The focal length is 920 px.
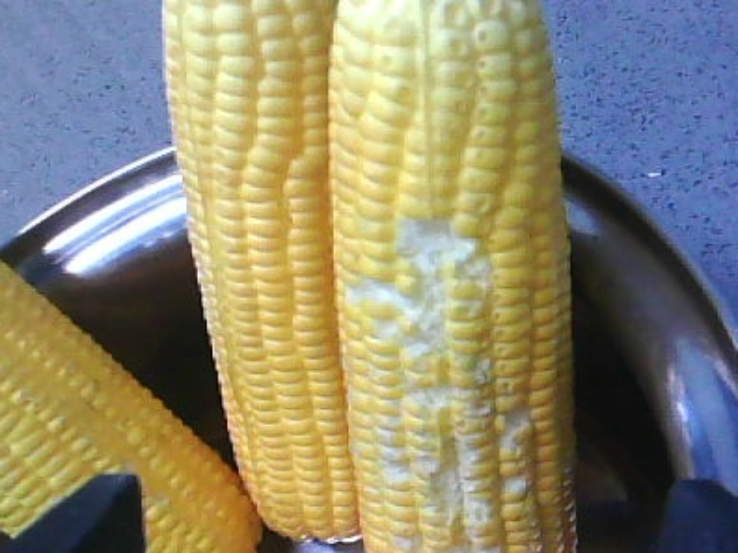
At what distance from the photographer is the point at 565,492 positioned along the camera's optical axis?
20.2 cm

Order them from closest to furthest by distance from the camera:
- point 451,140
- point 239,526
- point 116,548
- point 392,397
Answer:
point 116,548 < point 451,140 < point 392,397 < point 239,526

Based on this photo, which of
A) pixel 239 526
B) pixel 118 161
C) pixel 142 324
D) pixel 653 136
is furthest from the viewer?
pixel 118 161

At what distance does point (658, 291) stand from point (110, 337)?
0.16 meters

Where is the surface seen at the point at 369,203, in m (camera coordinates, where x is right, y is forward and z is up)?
(0.000, 0.177, 0.014)

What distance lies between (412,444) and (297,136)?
0.225 ft

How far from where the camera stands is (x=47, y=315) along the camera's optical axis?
230 mm

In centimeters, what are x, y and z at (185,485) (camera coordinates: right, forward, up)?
(-4.7, 23.9, -5.4)

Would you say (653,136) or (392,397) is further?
(653,136)

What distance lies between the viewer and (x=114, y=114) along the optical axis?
0.56 m

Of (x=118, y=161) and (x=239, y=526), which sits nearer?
(x=239, y=526)

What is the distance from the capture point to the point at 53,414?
222mm

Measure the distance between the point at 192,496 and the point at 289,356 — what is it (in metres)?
0.05

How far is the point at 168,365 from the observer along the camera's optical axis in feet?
0.93

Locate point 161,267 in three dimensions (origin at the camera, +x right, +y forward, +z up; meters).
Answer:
(-0.059, 0.267, 0.002)

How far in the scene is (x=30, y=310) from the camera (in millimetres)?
226

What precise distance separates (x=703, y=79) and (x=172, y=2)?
27.5 centimetres

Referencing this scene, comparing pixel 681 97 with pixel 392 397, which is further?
pixel 681 97

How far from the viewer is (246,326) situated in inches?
8.68

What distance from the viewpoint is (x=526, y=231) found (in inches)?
6.77

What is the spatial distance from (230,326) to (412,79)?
8.8cm

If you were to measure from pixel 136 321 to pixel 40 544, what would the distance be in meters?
0.18

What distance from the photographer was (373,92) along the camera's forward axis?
0.551 ft
